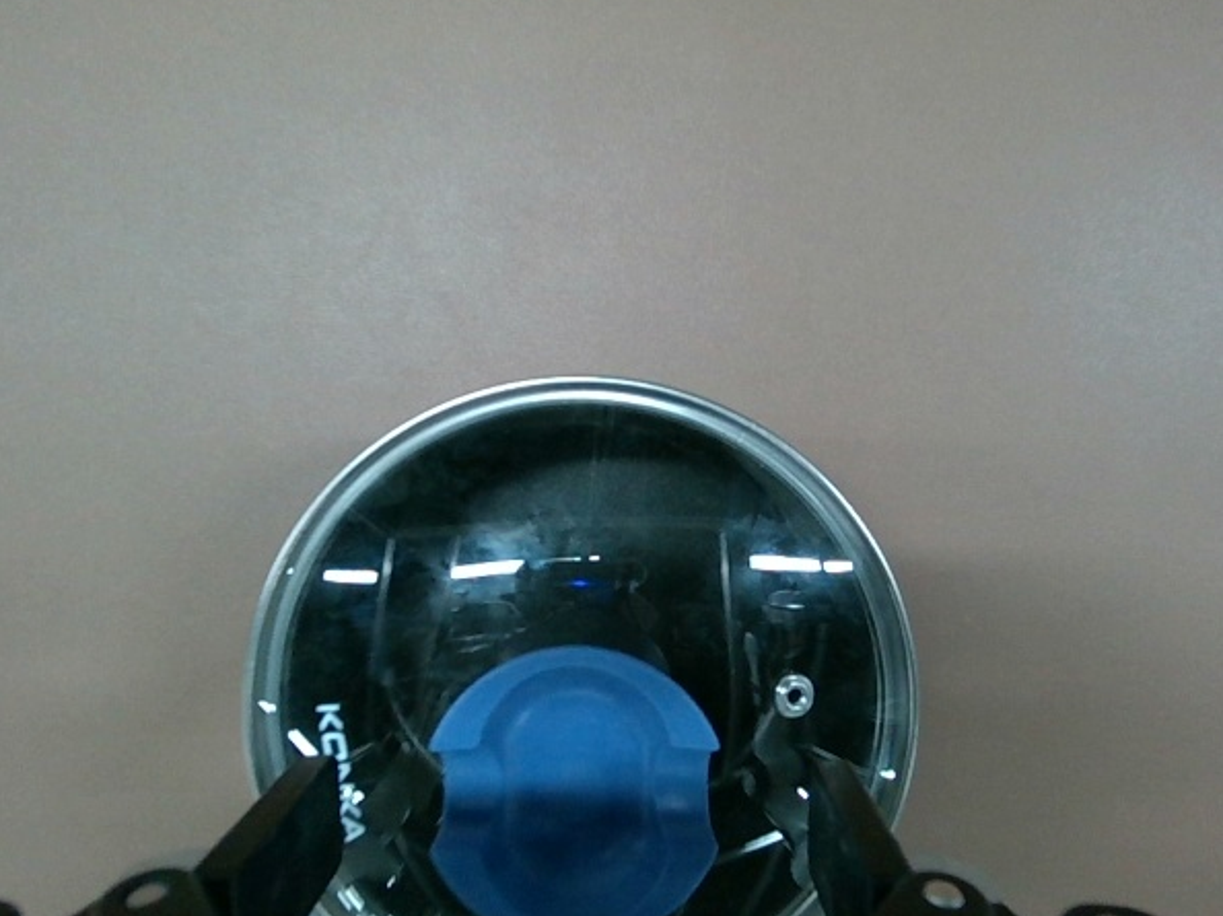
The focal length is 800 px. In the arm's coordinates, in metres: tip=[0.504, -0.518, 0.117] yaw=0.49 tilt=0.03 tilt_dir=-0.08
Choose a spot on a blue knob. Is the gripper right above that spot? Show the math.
Blue knob: pixel (571, 793)
Spot straight below the gripper: (578, 773)
Offset right in the image ~ -0.002 m
Offset up in the image ~ 0.001 m
Image right, in the arm's axes = (cos(yaw), sin(yaw)) = (cos(0.49), sin(0.49)) = (0.882, 0.471)
Image up, in the arm's axes = (-sin(yaw), cos(yaw)) = (-0.471, 0.882)
Move = offset right * image right + offset up * image up = -0.002 * (0.882, 0.471) + 0.001 * (-0.471, 0.882) = (-0.002, 0.000) m
Goal = tip + move = (0.504, -0.518) + (-0.002, 0.000) = (0.502, -0.518) m
Length of the move = sqrt((-0.002)**2 + 0.000**2) = 0.002 m
Lined up (within 0.02 m)? 0.002 < 0.02, so yes
